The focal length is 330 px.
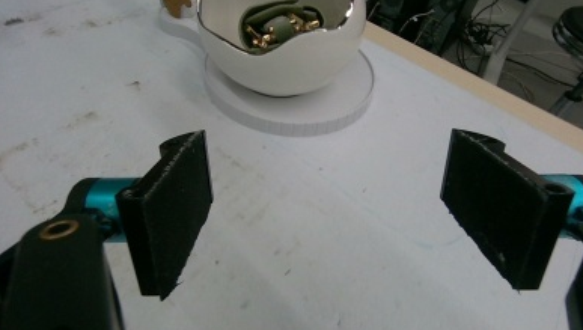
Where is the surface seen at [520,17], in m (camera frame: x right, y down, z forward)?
(0.999, -0.645, 1.395)

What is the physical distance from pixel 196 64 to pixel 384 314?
27.8 cm

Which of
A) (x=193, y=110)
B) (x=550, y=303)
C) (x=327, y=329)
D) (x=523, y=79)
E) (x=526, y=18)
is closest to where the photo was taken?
(x=327, y=329)

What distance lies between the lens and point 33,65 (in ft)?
1.005

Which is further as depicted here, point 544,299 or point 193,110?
point 193,110

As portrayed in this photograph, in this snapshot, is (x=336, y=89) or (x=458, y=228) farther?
(x=336, y=89)

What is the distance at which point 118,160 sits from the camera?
24.4 cm

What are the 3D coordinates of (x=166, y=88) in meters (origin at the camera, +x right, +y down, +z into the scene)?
(-0.114, -0.070, 0.302)

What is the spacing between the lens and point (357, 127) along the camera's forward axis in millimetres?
294

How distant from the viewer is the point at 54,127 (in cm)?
26.0

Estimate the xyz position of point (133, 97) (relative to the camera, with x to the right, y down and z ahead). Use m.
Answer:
(-0.138, -0.059, 0.290)

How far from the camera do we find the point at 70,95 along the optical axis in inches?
11.19

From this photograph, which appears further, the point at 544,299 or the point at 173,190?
the point at 544,299

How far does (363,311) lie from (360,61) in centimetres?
24.4

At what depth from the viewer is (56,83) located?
29.3 centimetres

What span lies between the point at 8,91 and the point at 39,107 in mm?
37

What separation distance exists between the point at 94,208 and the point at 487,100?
37.6cm

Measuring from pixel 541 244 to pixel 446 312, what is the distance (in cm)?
15.0

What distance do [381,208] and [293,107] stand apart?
111 millimetres

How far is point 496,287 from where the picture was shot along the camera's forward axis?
0.211m

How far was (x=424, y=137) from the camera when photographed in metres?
0.294

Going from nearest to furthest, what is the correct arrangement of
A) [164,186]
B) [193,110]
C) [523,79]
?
[164,186] < [193,110] < [523,79]

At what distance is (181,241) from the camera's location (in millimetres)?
86
